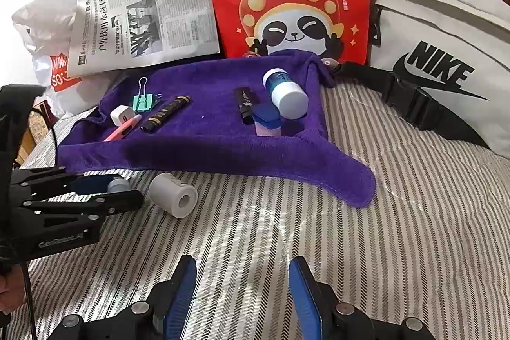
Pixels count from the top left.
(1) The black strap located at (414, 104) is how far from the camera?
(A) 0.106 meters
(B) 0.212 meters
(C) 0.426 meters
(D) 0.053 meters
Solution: B
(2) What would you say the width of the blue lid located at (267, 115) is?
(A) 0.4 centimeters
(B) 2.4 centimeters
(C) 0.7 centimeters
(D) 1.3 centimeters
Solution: B
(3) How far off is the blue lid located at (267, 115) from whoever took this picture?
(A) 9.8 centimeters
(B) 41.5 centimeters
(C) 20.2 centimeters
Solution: C
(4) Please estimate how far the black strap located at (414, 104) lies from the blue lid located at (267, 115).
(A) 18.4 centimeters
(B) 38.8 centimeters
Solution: A
